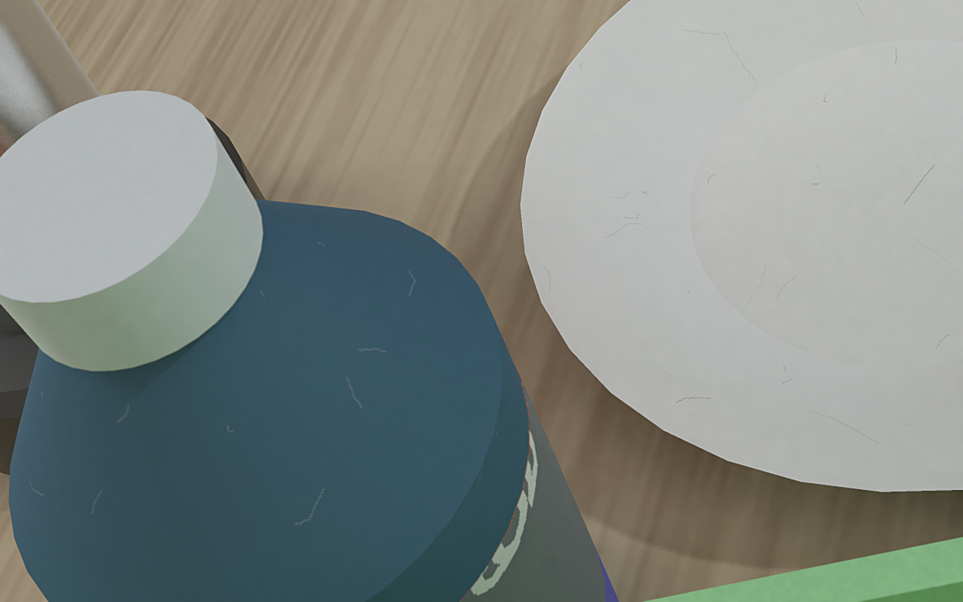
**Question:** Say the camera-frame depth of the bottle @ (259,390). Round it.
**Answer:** Approximately 6 inches

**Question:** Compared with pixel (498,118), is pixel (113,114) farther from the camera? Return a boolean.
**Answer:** False

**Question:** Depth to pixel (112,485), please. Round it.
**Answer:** Approximately 7 inches

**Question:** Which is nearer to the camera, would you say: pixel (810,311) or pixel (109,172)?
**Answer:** Pixel (109,172)

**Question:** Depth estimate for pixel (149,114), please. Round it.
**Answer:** Approximately 6 inches

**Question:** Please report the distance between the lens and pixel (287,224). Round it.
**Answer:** Approximately 7 inches

